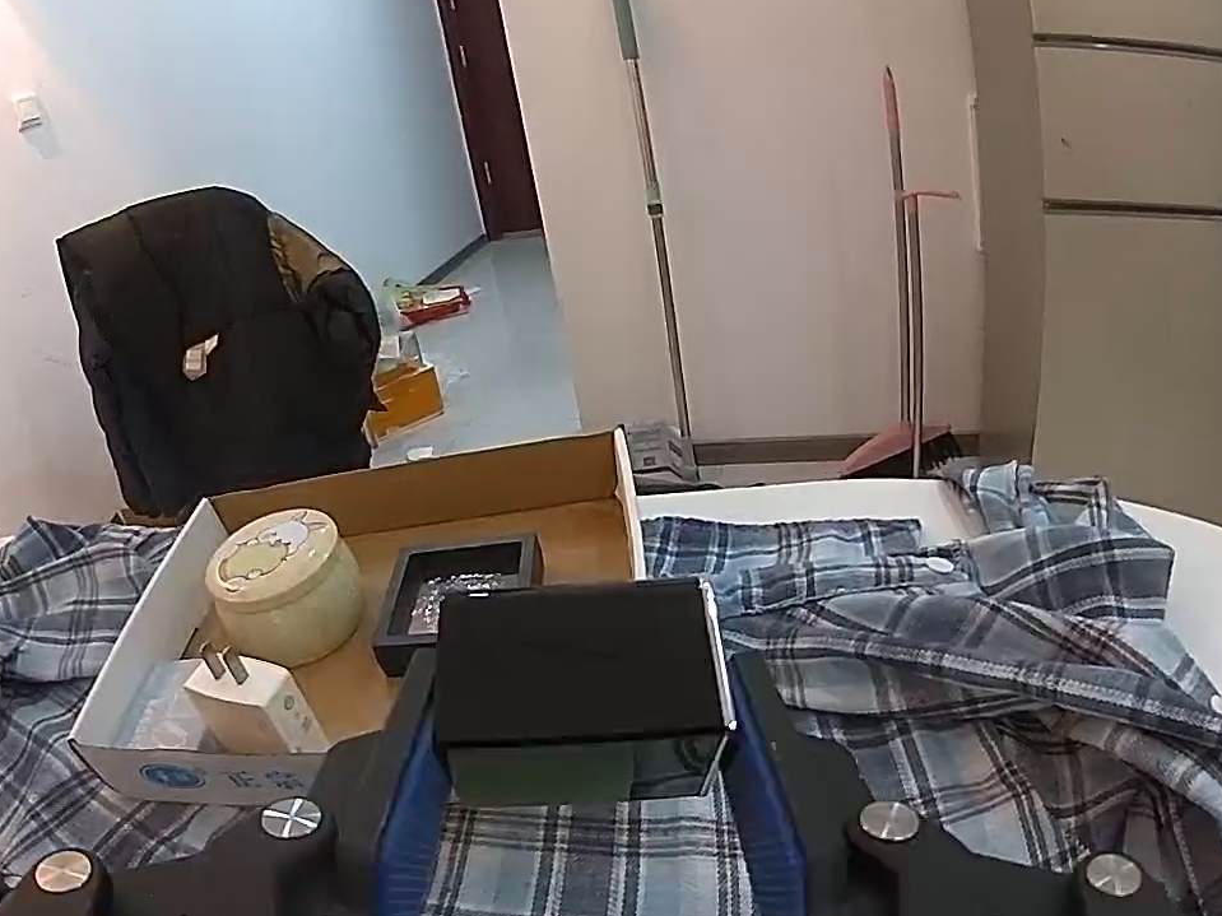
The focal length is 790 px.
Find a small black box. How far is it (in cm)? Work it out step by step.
Location: (493, 565)
Edge pixels: (376, 630), (518, 535)
Span in the image = sqrt((518 - 376)**2 + (630 - 535)**2) = 171 px
True span ~ 8.0 cm
Depth = focal length * true span / span in the image = 790 * 8.0 / 171 = 37.0 cm
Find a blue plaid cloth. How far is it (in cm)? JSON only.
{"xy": [1011, 686], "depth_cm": 22.2}
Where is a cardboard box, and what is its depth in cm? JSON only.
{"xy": [565, 489], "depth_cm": 40.9}
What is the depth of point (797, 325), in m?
1.638
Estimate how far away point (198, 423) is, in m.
1.445
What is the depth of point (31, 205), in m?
1.604
